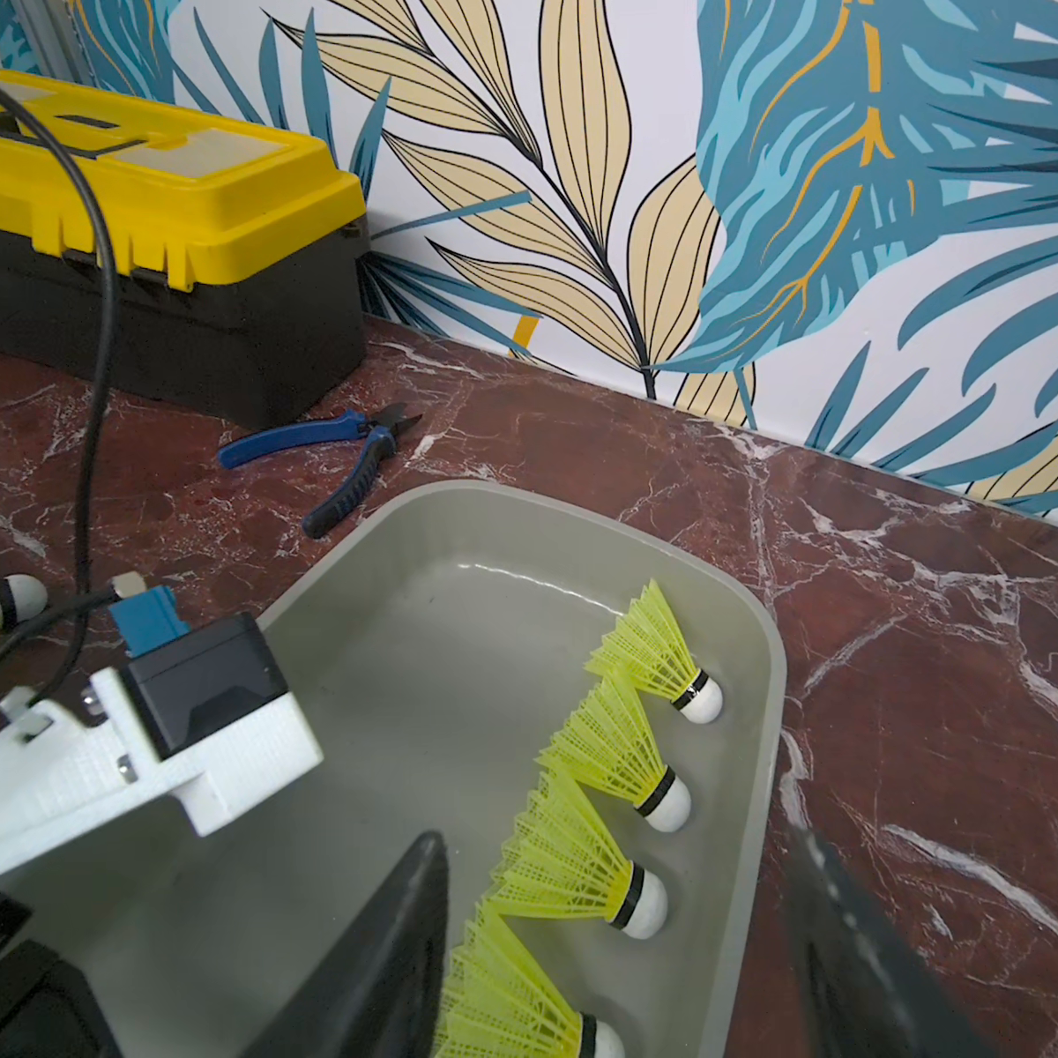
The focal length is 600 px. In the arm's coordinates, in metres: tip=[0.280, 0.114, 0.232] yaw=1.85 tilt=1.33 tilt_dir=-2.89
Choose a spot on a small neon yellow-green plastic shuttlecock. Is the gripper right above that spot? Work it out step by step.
Small neon yellow-green plastic shuttlecock: at (567, 872)
Spot straight below the gripper: below the image
Error right in the image ≈ -0.001 m
Error up in the image ≈ 0.065 m
Image right, in the arm's axes = (cos(yaw), sin(yaw)) = (cos(1.85), sin(1.85)) = (-0.276, 0.961)
Image up, in the arm's axes = (-sin(yaw), cos(yaw)) = (-0.961, -0.276)
Move = error right × image right + error up × image up = -0.001 × (-0.276, 0.961) + 0.065 × (-0.961, -0.276) = (-0.062, -0.019) m
Target = tip + move = (0.280, 0.114) + (-0.062, -0.019) = (0.218, 0.095) m
Length of the move = √((-0.062)² + (-0.019)²) = 0.065 m
Lined up (within 0.02 m)? 0.065 ≥ 0.02, so no
